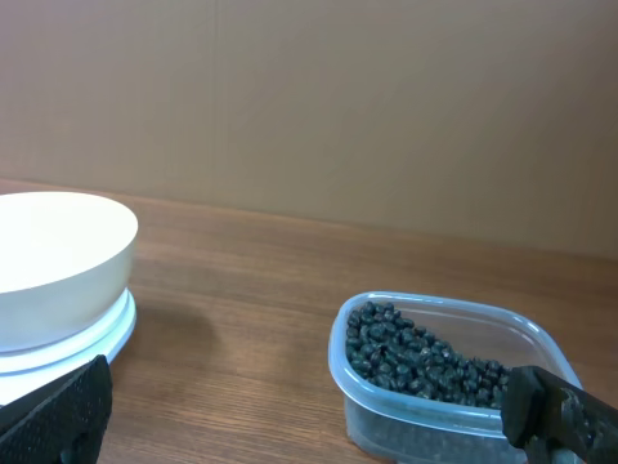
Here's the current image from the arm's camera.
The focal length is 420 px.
Query: Is the white bowl seen at (19, 257) located at the right of the gripper, in this picture? (Y/N)
Result: N
Query: Along the gripper's forward direction, how far do the fingertips have left to the white bowl seen at (19, 257)?
Result: 251 millimetres
